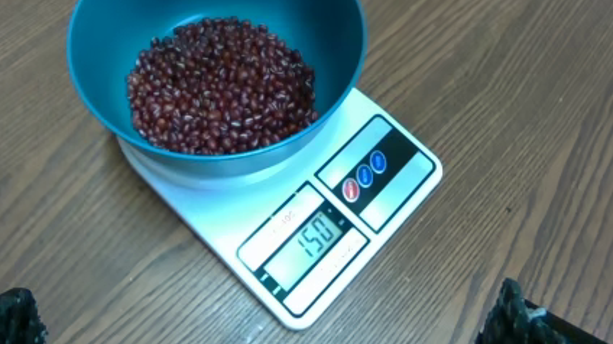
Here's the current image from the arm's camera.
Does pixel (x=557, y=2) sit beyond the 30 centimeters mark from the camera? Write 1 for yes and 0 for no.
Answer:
1
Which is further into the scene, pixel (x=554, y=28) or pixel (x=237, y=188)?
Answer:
pixel (x=554, y=28)
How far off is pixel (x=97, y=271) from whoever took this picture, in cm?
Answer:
29.6
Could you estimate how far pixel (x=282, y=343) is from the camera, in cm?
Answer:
28.8
